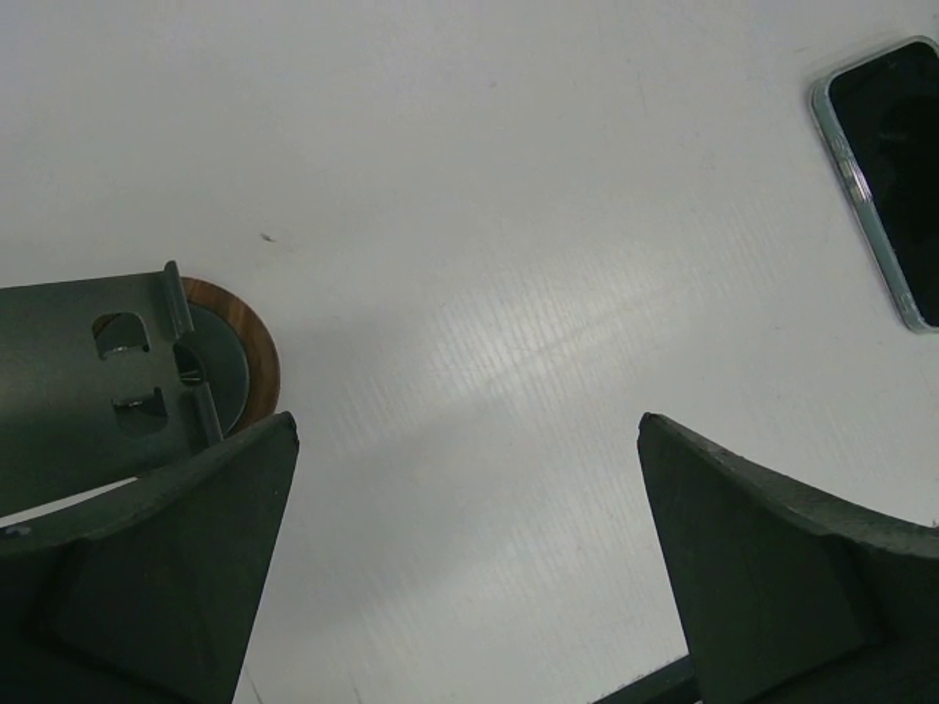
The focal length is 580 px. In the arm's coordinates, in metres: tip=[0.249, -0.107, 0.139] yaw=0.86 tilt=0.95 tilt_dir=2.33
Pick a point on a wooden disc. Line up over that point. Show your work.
Wooden disc: pixel (260, 357)
Where the gripper would land: (433, 410)
Gap right in the image ≈ -0.080 m
Gap up in the image ≈ 0.025 m
Image right, in the arm's axes = (cos(yaw), sin(yaw)) = (cos(0.86), sin(0.86)) = (0.652, 0.758)
Image up, in the arm's axes = (-sin(yaw), cos(yaw)) = (-0.758, 0.652)
Move = gap right × image right + gap up × image up = -0.080 × (0.652, 0.758) + 0.025 × (-0.758, 0.652) = (-0.071, -0.044) m
New position = tip + move = (0.249, -0.107) + (-0.071, -0.044) = (0.178, -0.151) m
Distance to move = √((-0.071)² + (-0.044)²) = 0.084 m
Lined up before the move (within 0.02 m)? 0.084 ≥ 0.02, so no
